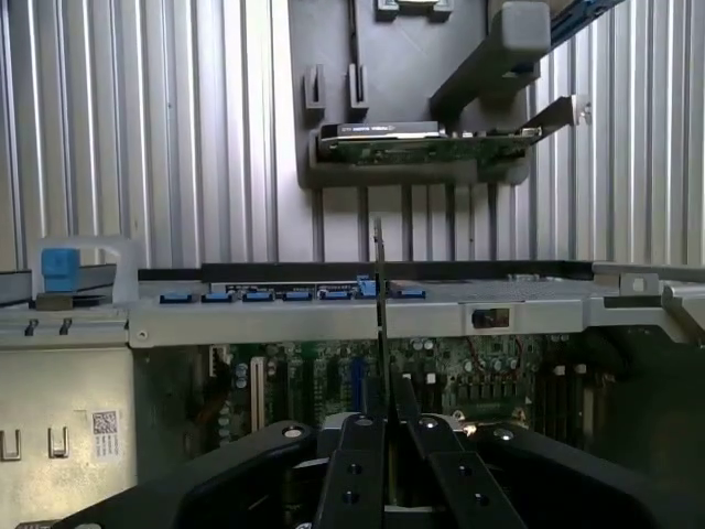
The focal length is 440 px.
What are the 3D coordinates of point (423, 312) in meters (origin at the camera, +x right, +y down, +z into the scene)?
(0.035, 0.021, 0.214)

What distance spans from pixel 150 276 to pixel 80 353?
0.547 feet

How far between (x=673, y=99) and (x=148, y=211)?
1.658 ft

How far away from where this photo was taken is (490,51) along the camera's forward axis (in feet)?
0.818

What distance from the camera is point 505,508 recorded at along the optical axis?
0.072 metres

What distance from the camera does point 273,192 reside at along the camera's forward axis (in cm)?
37.2

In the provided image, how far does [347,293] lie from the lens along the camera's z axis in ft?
0.776

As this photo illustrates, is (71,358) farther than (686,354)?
No

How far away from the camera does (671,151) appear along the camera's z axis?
424 millimetres

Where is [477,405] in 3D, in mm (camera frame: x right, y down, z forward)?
(111, 119, 381)

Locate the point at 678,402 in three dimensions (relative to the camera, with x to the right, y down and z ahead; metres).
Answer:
(0.223, 0.091, 0.293)

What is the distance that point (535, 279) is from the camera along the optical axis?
36.4cm

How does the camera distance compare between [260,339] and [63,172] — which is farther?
[63,172]

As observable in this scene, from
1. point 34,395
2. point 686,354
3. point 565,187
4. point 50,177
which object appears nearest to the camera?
point 34,395

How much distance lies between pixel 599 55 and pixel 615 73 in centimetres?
2.3

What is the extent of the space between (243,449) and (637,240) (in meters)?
0.449

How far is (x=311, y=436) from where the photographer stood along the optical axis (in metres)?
0.103

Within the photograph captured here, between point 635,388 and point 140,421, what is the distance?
35.0 cm

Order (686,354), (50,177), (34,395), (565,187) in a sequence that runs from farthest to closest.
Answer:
(565,187) → (50,177) → (686,354) → (34,395)

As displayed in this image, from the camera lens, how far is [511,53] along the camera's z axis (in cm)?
24.3

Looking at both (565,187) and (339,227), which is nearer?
(339,227)

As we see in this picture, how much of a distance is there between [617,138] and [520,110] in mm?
108

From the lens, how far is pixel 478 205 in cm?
39.7
